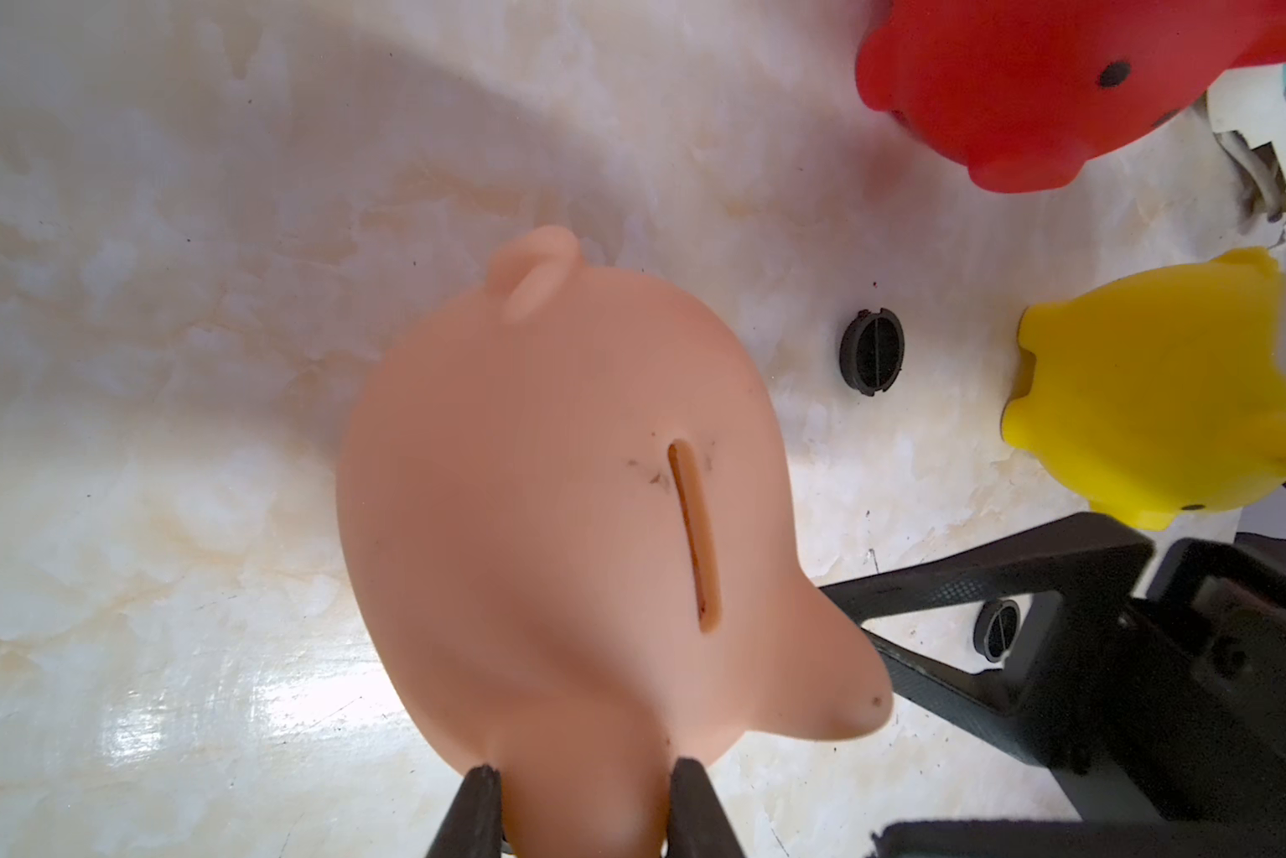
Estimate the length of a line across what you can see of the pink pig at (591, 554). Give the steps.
Actual span ≈ 8.4 cm
Opposite edges: (395, 687), (779, 428)
Apparent span = √((779 − 395)² + (687 − 428)²) = 463 px
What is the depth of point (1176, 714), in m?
0.134
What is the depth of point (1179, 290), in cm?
25.3
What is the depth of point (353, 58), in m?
0.146
